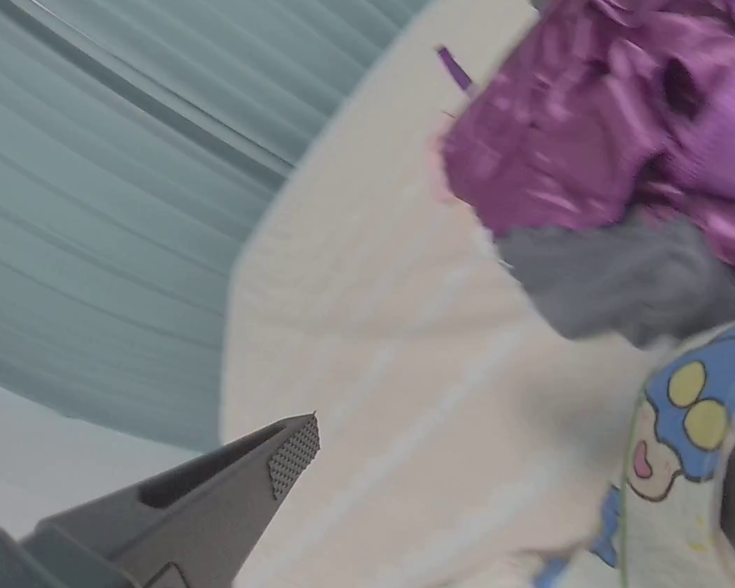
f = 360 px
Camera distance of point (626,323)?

approx. 112 mm

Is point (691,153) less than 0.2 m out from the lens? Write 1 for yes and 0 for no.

1

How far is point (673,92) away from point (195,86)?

approx. 1308 mm

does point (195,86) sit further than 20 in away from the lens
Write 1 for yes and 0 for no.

1

